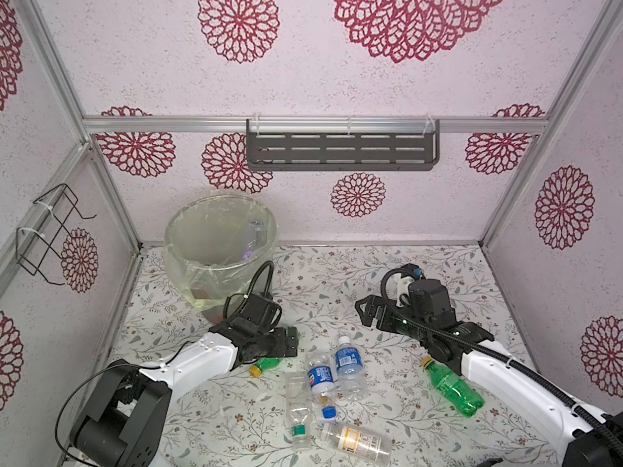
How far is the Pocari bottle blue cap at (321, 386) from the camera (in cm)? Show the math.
Actual span: about 17.1 cm
Edges: (317, 352), (325, 421)
Span in pixels = sqrt((325 - 317)^2 + (421 - 352)^2) = 69 px
Focal length: about 370 px
Depth = focal length * actual span / span in pixels = 370 * 17.1 / 69 = 91.7 cm
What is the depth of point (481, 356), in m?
0.56
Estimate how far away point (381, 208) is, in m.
1.19
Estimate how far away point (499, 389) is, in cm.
53.3
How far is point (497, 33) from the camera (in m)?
0.81
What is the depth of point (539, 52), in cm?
84.1
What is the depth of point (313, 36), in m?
0.81
